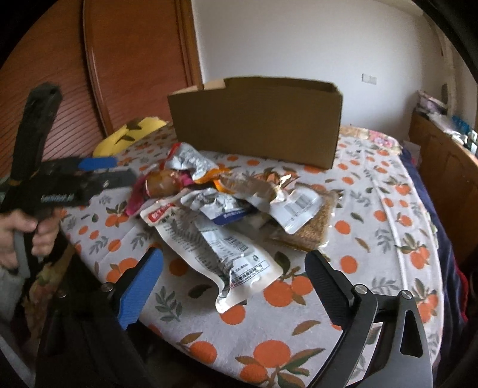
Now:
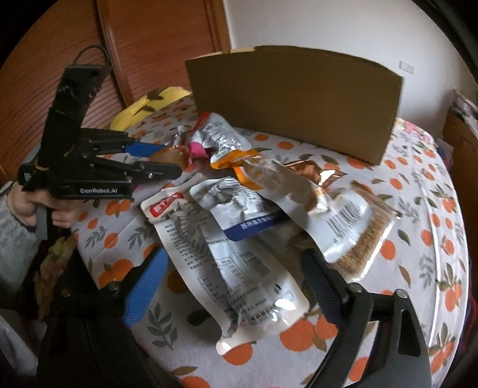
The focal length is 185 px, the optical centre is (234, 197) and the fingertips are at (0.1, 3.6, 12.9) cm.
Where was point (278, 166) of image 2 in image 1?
[247, 176]
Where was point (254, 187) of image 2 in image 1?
[230, 192]
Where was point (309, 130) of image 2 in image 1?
[271, 148]
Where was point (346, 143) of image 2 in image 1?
[301, 155]
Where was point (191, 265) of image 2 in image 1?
[188, 249]
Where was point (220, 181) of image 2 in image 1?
[204, 191]
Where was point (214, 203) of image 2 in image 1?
[201, 205]
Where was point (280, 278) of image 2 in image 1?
[256, 251]
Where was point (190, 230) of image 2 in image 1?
[185, 226]
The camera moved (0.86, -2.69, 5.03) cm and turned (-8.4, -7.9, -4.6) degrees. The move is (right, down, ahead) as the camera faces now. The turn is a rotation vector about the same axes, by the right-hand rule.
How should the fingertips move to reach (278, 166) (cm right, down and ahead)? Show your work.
In image 1: (247, 176)
Lens distortion: too large to triangulate
Depth by eye: about 16.7 cm
Right of the camera: about 4.1 cm
Down from the camera: about -2.9 cm
From the fingertips = (right, down, depth) - fingertips = (4.1, -2.9, 16.7) - (0.1, 3.6, 12.9) = (4.0, -6.5, 3.8) cm
Would closing now pinch that exact spot? no
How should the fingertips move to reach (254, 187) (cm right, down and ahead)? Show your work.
In image 1: (230, 192)
Lens distortion: small
Corrected for the turn = (230, 192) rotated by (8.4, 7.9, 4.6) degrees = (257, 165)
Shift in y = 165 - 187 = -22 px
Pixels from centre = 165 - 197 = -32 px
Depth = (focal length * move down - pixels from centre * move ahead) / shift = (185 * (-2.69) - (-32) * 5.03) / (-22) = (-497.65 - (-160.96)) / (-22) = -336.69 / (-22) = 15.3 cm
Right of the camera = (x - centre x) * depth / focal length = (254 - 234) * 15.3 / 185 = 1.7 cm
Down from the camera = (y - centre y) * depth / focal length = (187 - 197) * 15.3 / 185 = -0.8 cm
From the fingertips = (right, down, depth) - fingertips = (1.7, -0.8, 15.3) - (0.1, 3.6, 12.9) = (1.6, -4.4, 2.4) cm
Would closing now pinch that exact spot? no
